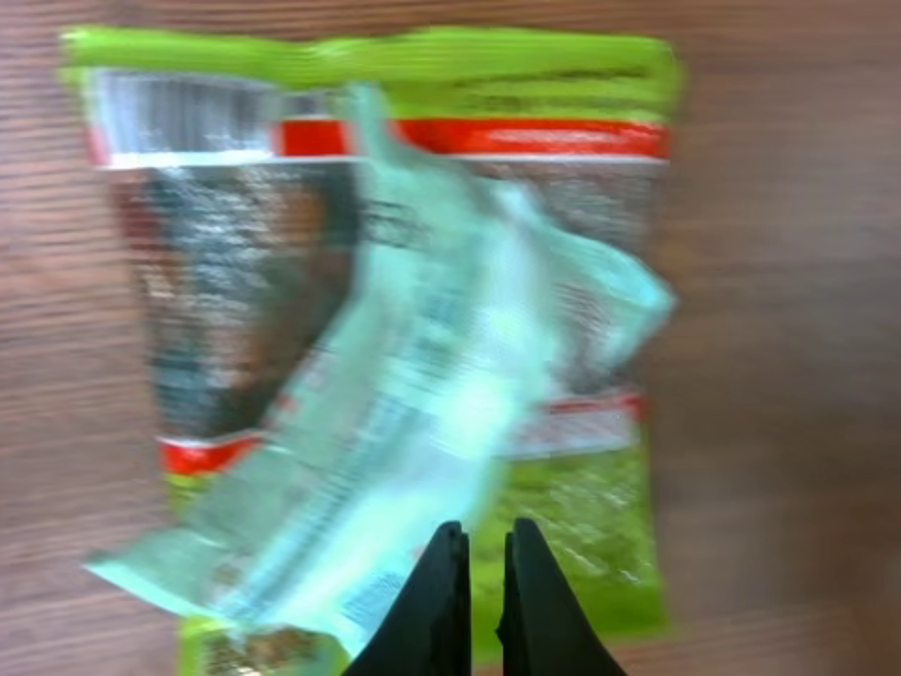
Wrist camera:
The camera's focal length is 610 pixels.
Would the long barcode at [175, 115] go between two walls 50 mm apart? yes
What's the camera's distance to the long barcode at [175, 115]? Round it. Roughly 14 cm from the viewpoint.
